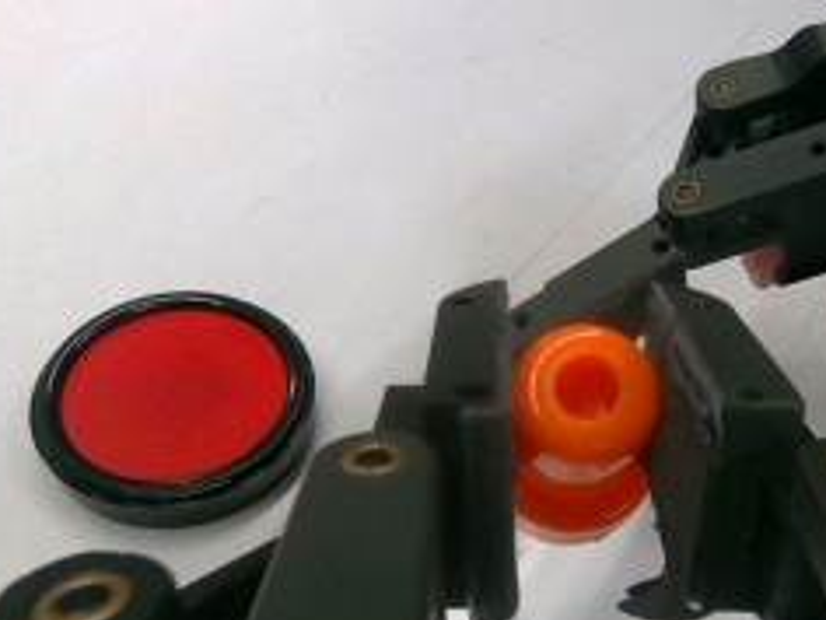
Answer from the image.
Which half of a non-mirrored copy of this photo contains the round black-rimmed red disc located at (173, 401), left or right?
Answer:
Left.
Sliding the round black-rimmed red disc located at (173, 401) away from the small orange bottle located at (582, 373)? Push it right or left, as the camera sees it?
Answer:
Left.
